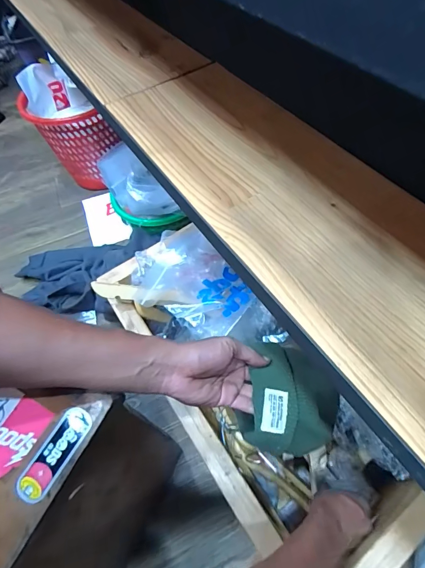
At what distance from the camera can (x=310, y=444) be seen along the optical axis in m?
0.440

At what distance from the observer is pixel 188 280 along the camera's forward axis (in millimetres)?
651

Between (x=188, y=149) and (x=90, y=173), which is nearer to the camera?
(x=188, y=149)

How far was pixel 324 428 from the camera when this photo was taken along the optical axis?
1.461ft

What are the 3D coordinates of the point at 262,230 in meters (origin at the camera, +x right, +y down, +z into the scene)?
(0.050, -0.053, 0.333)

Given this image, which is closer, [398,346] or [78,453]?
[398,346]

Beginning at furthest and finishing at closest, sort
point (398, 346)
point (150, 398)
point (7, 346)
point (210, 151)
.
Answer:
1. point (150, 398)
2. point (210, 151)
3. point (7, 346)
4. point (398, 346)

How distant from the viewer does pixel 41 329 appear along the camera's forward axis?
379 mm

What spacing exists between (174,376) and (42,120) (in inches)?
38.59

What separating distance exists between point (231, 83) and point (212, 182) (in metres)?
0.203

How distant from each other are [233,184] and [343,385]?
8.89 inches

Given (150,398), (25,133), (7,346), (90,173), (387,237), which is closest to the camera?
(387,237)

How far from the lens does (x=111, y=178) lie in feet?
2.751

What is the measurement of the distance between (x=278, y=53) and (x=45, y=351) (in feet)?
1.913

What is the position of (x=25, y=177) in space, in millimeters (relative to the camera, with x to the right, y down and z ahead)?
(-727, -424, 1370)

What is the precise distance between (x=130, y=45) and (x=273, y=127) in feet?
1.202

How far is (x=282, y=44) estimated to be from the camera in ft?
1.792

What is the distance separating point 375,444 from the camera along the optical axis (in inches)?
21.47

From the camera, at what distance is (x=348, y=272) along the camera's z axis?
0.299 metres

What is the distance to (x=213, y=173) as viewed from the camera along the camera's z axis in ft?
1.251

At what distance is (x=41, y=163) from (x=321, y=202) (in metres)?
1.345

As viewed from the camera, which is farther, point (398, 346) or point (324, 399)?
point (324, 399)

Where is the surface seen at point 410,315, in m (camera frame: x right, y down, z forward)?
(0.160, 0.025, 0.271)
